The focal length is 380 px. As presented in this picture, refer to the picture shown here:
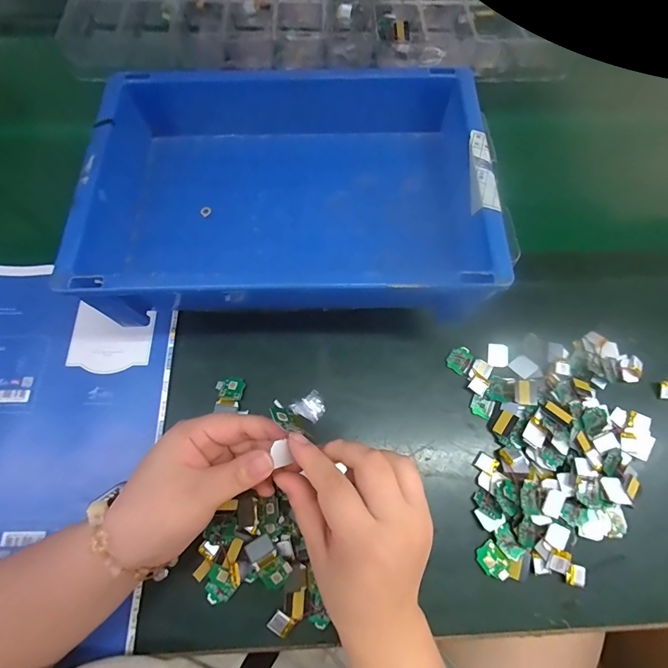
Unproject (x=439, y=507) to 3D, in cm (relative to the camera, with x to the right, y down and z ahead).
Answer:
(8.9, 14.7, 32.0)

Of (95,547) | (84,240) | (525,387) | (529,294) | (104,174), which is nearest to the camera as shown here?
(95,547)

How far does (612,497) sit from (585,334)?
14.5cm

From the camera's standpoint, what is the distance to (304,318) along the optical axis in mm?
370

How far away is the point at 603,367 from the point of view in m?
0.347

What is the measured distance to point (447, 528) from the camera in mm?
315

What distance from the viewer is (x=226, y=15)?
1.401 feet

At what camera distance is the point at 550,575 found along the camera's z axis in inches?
11.78

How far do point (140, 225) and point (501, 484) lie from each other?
0.375 m

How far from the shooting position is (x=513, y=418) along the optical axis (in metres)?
0.333

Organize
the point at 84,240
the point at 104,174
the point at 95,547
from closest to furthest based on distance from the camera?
the point at 95,547, the point at 84,240, the point at 104,174

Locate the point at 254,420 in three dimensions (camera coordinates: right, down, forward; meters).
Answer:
(-0.056, 0.060, 0.263)

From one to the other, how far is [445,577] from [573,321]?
260 millimetres

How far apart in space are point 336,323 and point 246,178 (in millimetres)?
158

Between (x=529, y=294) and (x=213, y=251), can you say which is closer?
(x=213, y=251)

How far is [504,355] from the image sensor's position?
36.1 cm

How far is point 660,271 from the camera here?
15.09 inches

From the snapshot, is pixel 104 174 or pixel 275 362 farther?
pixel 275 362

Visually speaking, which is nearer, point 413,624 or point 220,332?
point 413,624

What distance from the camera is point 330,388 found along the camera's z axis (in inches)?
13.87

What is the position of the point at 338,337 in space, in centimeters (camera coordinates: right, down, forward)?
(0.4, 0.4, 36.7)

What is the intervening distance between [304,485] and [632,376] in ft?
1.056

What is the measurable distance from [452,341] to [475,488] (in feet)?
0.433
